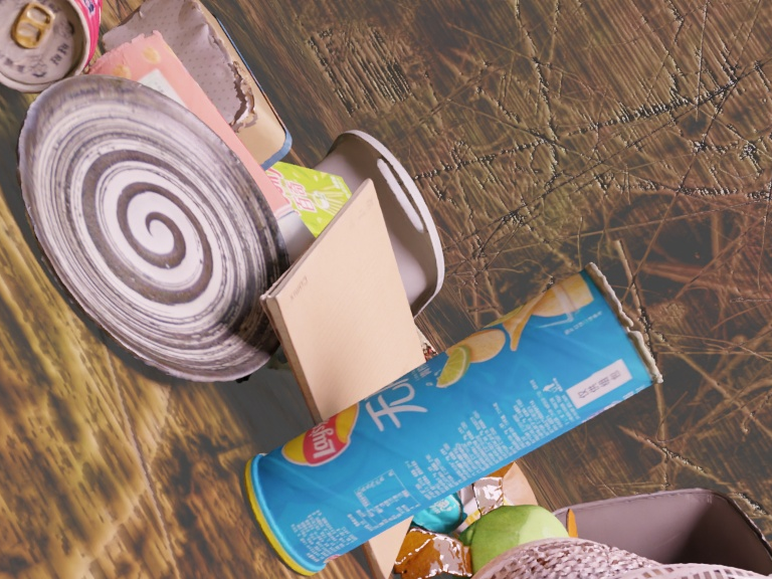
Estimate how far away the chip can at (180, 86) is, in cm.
59.2
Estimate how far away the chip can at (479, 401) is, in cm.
48.1
